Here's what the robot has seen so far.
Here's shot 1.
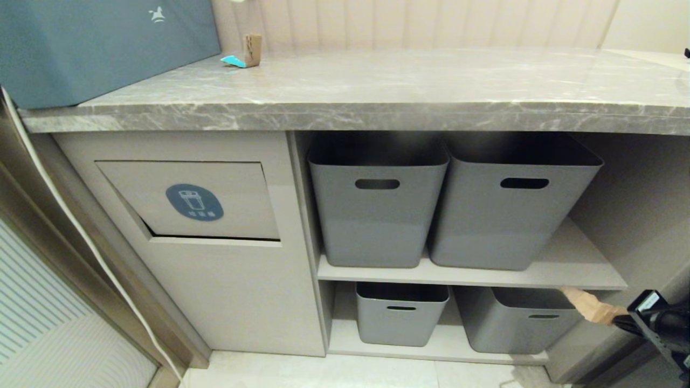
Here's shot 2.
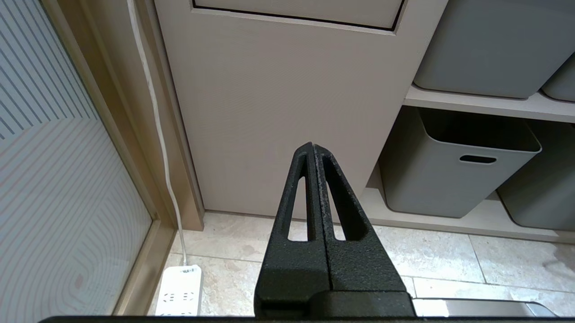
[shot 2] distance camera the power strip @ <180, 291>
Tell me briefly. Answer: 0.689 metres from the camera.
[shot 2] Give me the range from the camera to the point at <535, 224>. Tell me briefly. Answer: Roughly 0.812 metres from the viewpoint.
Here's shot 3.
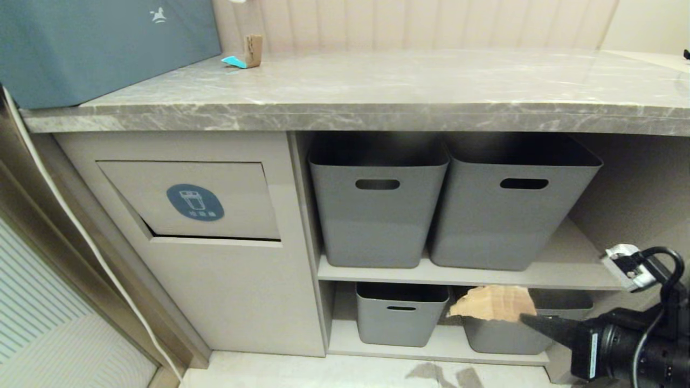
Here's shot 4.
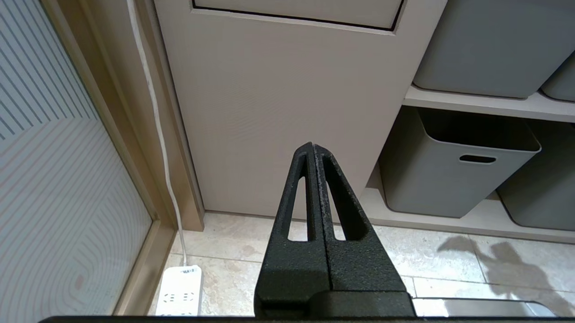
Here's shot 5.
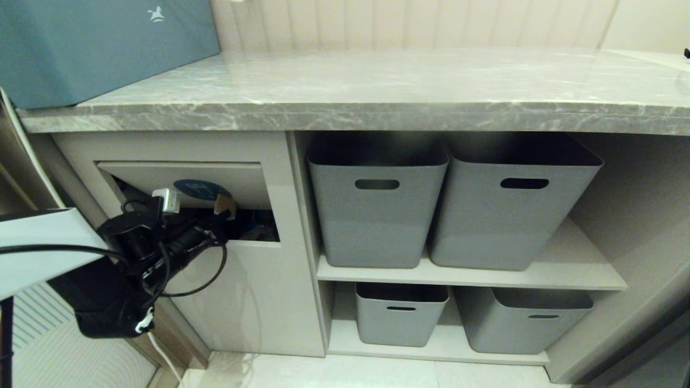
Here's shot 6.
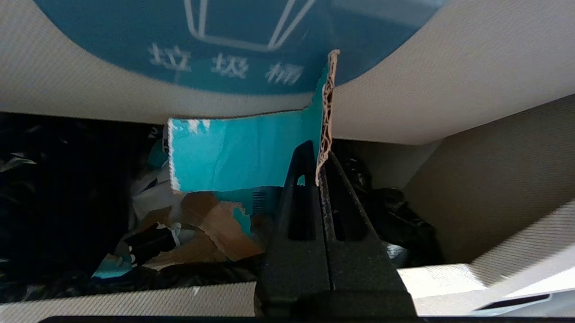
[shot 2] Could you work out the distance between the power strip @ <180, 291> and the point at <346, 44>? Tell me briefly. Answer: My estimate is 0.644 metres.
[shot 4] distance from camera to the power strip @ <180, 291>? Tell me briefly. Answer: It's 0.690 metres away.
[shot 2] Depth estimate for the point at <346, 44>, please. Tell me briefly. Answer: Its depth is about 0.449 metres.
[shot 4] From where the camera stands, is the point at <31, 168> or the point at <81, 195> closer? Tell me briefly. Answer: Should be the point at <31, 168>.
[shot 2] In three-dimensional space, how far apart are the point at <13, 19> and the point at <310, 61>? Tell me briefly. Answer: About 0.375 metres, straight-line.
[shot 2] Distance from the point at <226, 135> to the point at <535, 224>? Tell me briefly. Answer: I get 0.883 metres.
